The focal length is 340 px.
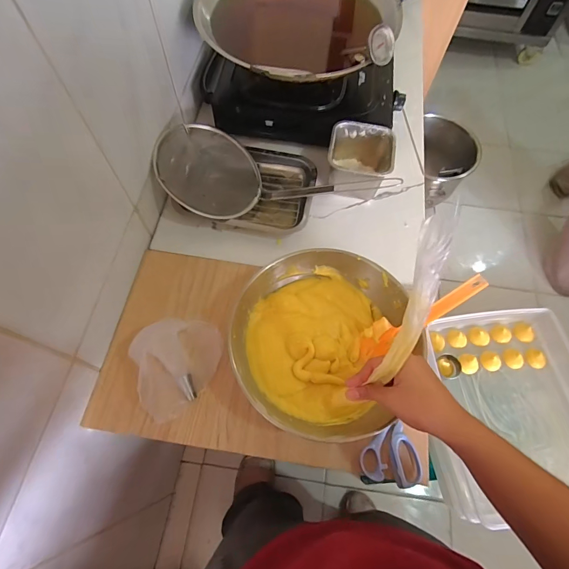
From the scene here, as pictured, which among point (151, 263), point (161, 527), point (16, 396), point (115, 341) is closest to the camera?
point (16, 396)

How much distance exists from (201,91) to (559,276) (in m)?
1.437

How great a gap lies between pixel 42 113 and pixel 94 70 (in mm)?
107

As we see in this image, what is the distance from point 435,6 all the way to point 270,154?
2.714ft

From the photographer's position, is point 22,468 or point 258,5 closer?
point 22,468

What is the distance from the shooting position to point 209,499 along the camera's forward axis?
42.67 inches

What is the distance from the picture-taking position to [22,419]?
0.377 m

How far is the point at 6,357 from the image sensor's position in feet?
1.129

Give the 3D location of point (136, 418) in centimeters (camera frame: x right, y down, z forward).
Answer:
(-21.8, 19.7, 50.7)

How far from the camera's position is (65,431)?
46.8 centimetres

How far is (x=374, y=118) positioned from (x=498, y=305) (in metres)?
1.245

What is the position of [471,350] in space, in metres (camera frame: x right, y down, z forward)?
(0.399, 0.140, 0.735)

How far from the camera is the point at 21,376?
0.367 meters

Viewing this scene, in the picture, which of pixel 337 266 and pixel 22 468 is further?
pixel 337 266

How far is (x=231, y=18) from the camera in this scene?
1068mm

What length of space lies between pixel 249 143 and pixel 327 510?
1.061 meters

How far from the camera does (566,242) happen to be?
1295mm

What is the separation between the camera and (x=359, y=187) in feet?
2.096

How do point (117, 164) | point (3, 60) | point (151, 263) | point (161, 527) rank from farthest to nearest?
1. point (161, 527)
2. point (151, 263)
3. point (117, 164)
4. point (3, 60)

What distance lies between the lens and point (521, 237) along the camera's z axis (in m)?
1.414

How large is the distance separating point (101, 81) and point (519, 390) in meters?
0.885

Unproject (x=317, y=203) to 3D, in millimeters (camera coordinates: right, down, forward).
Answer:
(64, -159, 672)

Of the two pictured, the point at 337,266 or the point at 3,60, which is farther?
the point at 337,266
